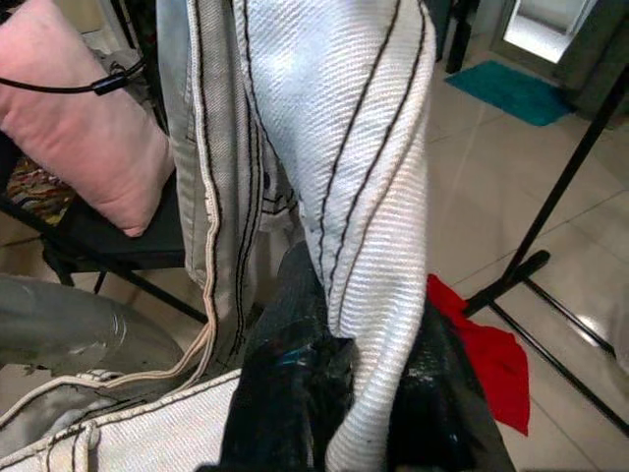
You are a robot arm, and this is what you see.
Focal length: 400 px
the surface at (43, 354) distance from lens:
40 centimeters
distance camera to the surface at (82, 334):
43 centimeters
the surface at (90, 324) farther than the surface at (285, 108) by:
37 centimeters
